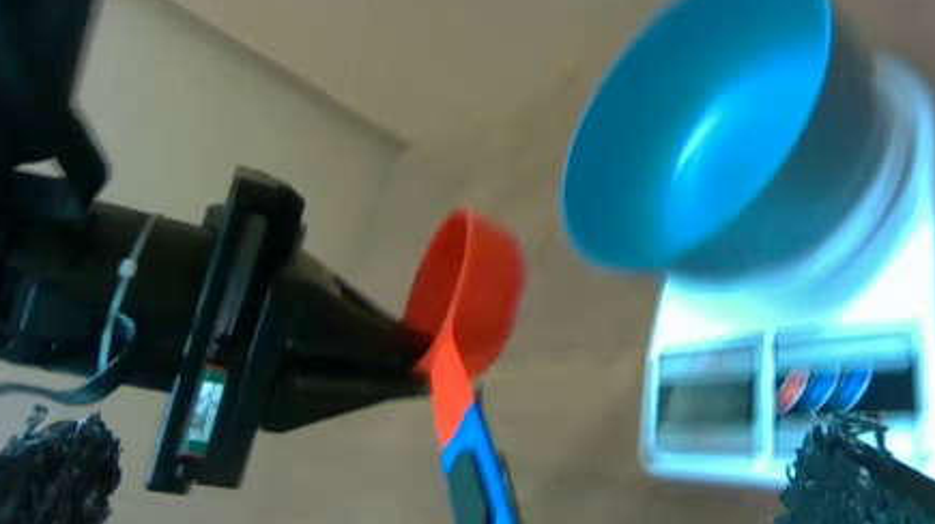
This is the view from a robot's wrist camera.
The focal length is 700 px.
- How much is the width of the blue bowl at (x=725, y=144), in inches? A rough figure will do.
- 6 inches
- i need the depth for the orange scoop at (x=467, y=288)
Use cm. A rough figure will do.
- 22 centimetres
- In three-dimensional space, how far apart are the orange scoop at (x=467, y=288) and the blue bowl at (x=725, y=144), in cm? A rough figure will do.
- 23 centimetres
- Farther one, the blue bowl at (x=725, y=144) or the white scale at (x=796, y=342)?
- The blue bowl
